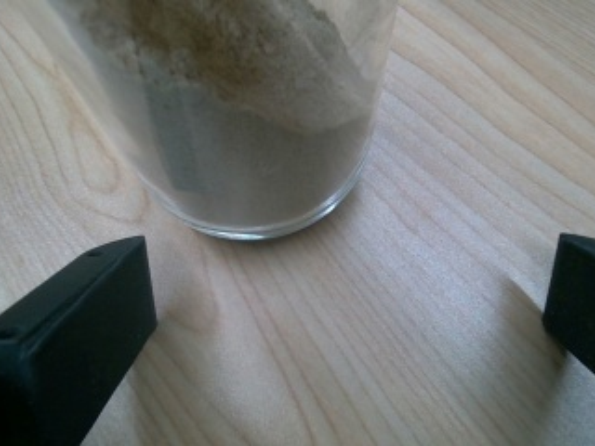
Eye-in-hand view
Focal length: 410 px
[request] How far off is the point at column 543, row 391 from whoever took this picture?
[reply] 4.6 in
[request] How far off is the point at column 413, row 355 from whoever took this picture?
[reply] 4.8 in
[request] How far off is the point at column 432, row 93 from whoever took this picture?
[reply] 6.7 in
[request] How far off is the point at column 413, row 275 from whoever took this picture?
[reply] 5.3 in
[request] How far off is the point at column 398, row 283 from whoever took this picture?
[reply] 5.2 in
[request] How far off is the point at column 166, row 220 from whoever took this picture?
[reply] 5.8 in
